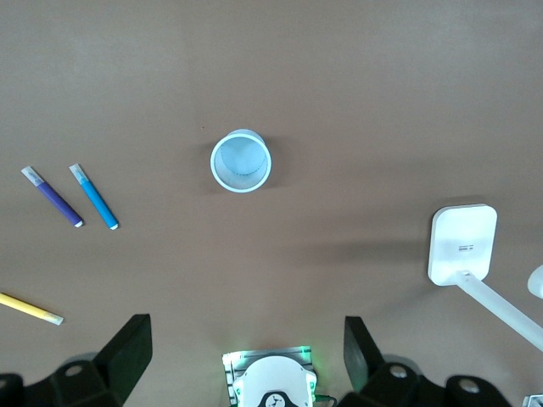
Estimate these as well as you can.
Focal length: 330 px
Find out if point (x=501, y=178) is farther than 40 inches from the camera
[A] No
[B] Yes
A
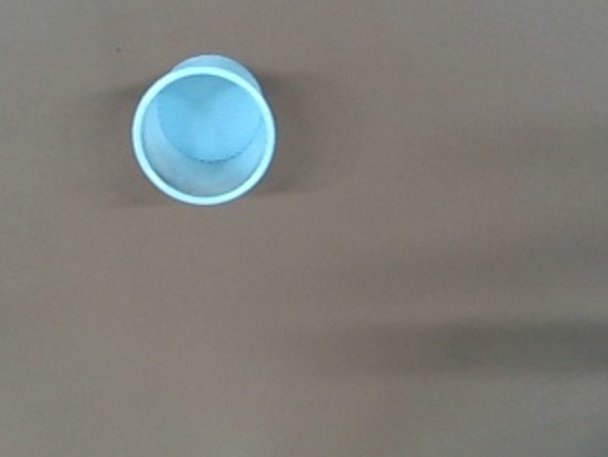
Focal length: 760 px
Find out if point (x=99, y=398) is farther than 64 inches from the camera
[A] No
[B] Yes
A
